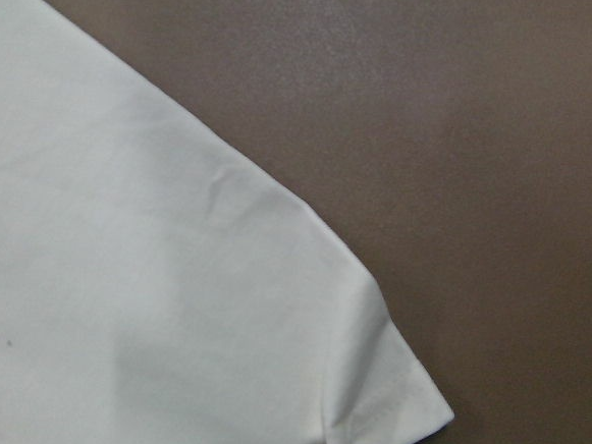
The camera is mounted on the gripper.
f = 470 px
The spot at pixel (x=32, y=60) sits 6.4 inches from the camera.
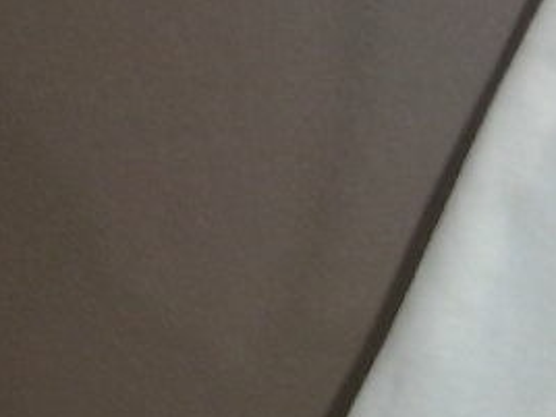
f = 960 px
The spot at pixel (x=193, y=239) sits 5.8 inches from the camera.
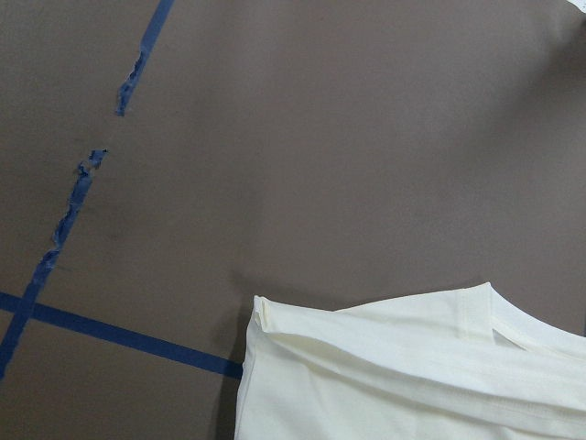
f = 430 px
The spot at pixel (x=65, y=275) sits 10.9 inches from the camera.
